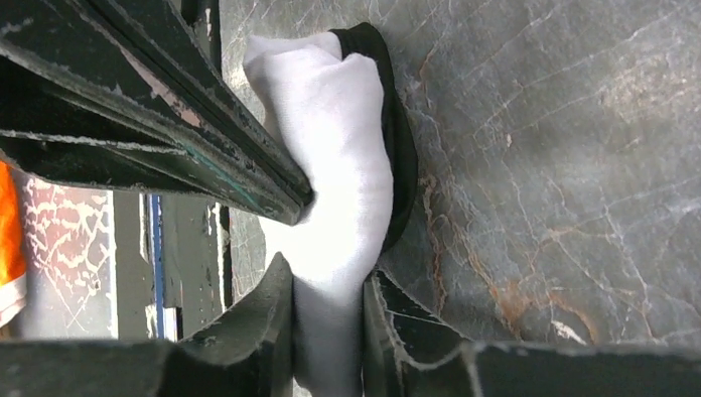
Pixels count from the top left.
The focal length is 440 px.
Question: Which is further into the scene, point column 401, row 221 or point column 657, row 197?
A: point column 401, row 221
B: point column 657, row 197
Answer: A

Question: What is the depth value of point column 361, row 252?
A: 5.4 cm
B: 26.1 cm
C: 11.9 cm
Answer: C

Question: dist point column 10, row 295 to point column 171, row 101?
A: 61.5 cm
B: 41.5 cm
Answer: B

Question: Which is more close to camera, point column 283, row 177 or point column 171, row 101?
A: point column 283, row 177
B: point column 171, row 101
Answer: B

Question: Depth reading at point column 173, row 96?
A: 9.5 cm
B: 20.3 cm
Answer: A

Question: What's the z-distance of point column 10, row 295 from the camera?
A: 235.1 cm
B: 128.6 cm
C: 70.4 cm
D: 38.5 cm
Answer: D

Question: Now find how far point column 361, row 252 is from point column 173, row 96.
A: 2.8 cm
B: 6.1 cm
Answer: B

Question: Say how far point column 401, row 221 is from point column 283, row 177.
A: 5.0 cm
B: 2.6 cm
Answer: A

